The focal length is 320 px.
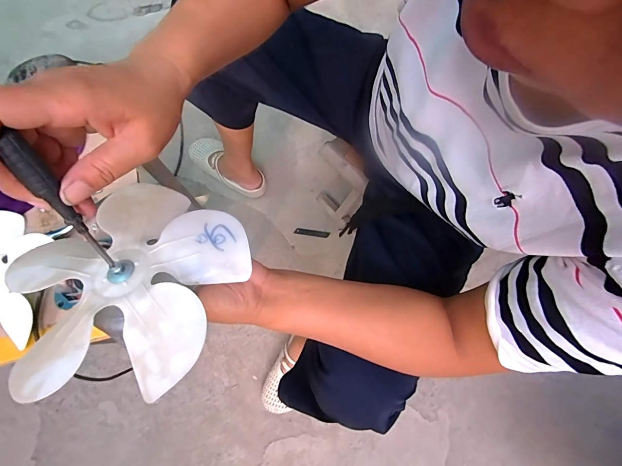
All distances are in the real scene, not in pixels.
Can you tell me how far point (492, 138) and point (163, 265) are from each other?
0.895 feet

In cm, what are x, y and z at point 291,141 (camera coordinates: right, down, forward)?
(-5.9, -28.0, 98.4)

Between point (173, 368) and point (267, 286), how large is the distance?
11.6 cm

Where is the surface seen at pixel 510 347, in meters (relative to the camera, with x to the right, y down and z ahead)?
(0.161, 0.092, 0.260)

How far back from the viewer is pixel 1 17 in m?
1.09

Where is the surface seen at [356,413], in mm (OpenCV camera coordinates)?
(51, 200, 357)

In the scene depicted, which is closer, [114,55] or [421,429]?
[421,429]

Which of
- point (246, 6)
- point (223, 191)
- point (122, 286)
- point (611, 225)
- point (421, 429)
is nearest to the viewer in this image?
point (611, 225)

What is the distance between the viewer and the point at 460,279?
466mm

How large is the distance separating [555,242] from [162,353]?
0.28 meters

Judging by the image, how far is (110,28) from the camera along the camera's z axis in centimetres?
109.3

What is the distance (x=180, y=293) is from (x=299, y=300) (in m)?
0.11

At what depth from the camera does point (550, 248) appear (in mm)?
221

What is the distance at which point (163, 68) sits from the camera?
0.796 feet

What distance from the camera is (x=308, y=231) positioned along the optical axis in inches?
35.81

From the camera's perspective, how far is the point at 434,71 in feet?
0.79

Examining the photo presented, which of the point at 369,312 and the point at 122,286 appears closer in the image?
the point at 122,286

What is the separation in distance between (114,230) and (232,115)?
0.47 meters

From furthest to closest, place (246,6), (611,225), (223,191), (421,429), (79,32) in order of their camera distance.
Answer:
1. (79,32)
2. (223,191)
3. (421,429)
4. (246,6)
5. (611,225)

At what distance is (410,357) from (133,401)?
2.583ft

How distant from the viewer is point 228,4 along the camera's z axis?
0.917 feet

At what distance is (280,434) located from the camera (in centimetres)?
77.2

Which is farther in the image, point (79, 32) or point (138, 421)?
point (79, 32)
